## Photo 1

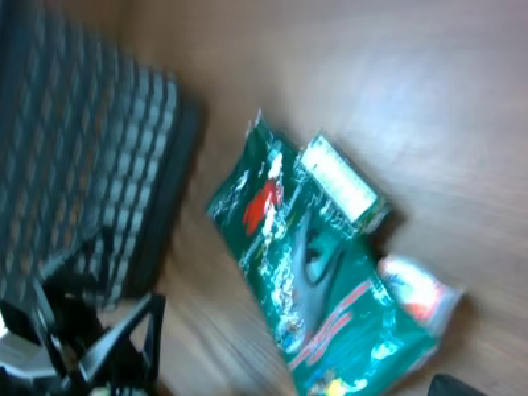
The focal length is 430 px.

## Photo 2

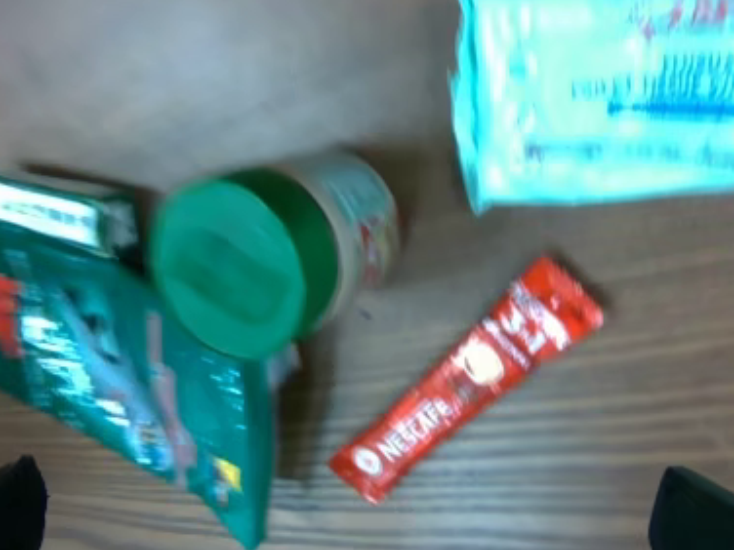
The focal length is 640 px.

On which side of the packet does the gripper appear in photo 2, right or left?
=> Left.
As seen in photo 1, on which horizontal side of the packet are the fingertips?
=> Left.
